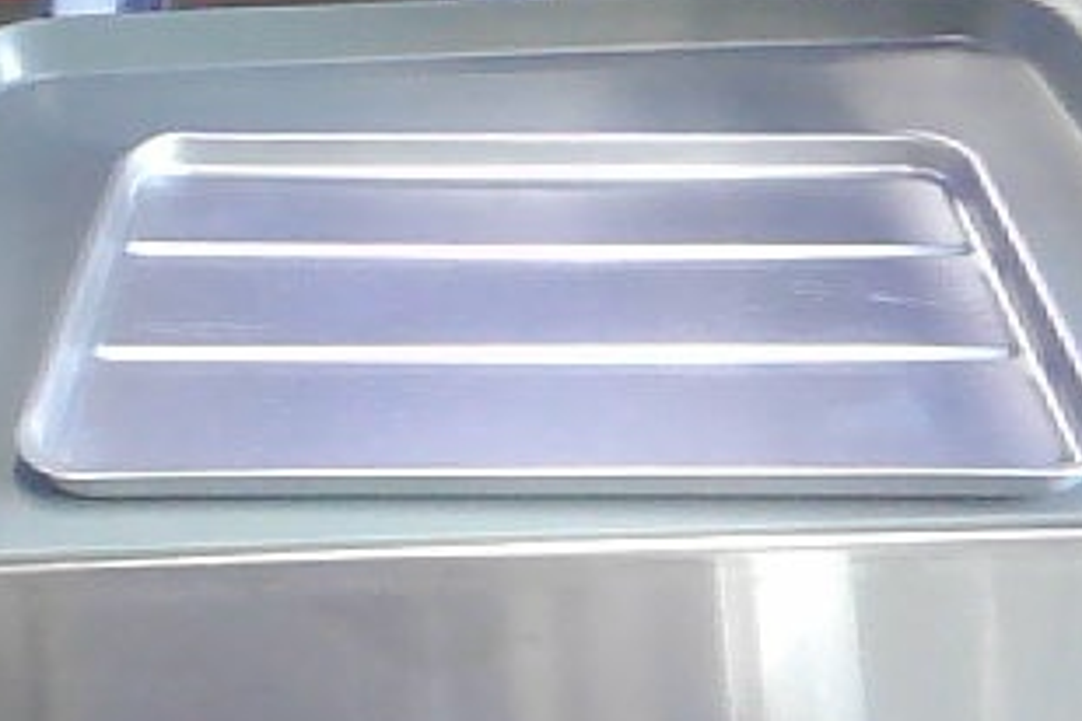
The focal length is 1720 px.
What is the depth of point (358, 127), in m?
0.526
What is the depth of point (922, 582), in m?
0.337
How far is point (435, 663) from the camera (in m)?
0.346
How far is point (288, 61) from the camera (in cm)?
54.9
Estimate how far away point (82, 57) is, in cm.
54.6
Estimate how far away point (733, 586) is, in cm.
33.5
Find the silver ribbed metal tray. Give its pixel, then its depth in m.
(236, 313), 0.433 m
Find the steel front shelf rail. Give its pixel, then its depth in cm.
(852, 701), 35.3 cm
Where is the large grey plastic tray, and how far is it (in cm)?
(127, 267), 45.1 cm
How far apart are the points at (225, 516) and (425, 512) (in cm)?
4.3
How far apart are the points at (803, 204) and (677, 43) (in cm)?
9.4
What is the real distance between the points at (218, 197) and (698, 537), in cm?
18.4
